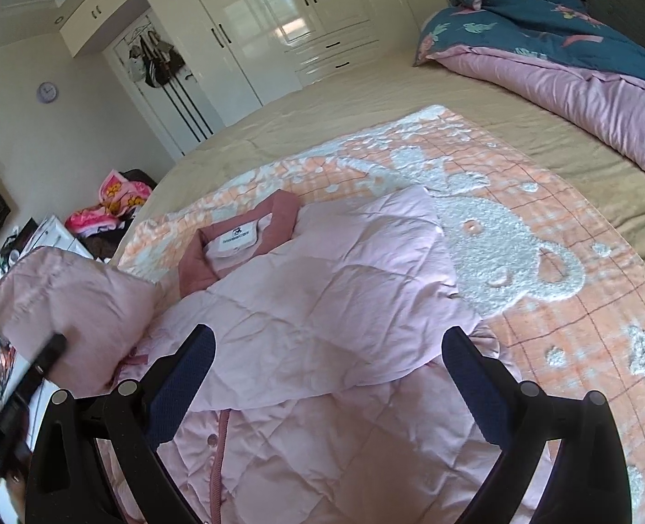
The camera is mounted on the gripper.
1. For this image, determine the depth of the spot at pixel (x=473, y=154).
[A] 31.8 inches
[B] 14.7 inches
[C] 6.8 inches
[B]
2. Relative to the camera, is the spot at pixel (x=343, y=488) farther off than the spot at pixel (x=524, y=235)?
[A] Yes
[B] No
[B]
3. Is the spot at pixel (x=293, y=487) nearer than 5 inches to the camera or not?
[A] No
[B] Yes
[A]
4. what is distance of the spot at pixel (x=358, y=189) to the camera
[A] 3.8 inches
[B] 17.2 inches
[C] 1.8 inches
[D] 8.1 inches
[B]
5. From this vantage point, how far off is the spot at pixel (x=347, y=336)?
[A] 12.7 inches
[B] 8.6 inches
[C] 18.8 inches
[B]
